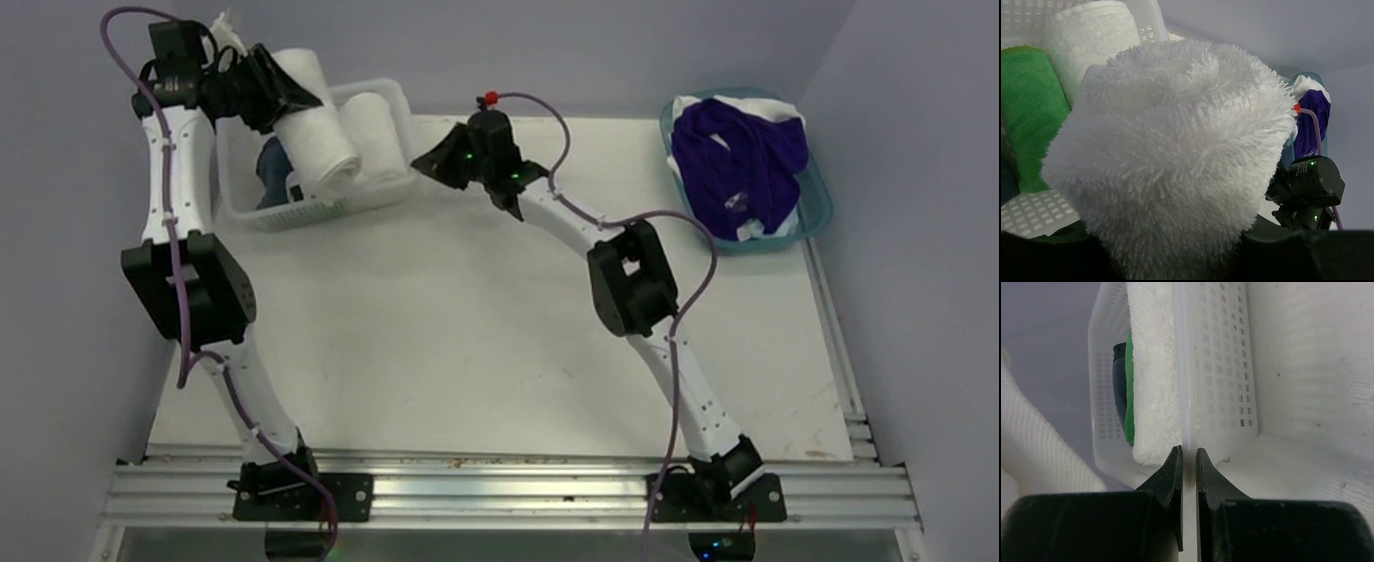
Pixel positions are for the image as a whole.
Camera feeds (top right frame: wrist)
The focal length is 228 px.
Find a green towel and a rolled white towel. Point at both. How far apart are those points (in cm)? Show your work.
Green towel: pixel (1028, 110), depth ≈ 23.4 cm
Rolled white towel: pixel (1091, 44), depth ≈ 26.1 cm
Gap across the image ≈ 9.8 cm
Depth gap = 26.1 - 23.4 = 2.7 cm
Total distance = √(gap across the image² + depth gap²) = √(9.8² + 2.7²) = 10.2 cm
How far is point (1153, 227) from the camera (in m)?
0.066
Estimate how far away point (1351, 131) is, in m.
0.823
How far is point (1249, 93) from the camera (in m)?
0.080
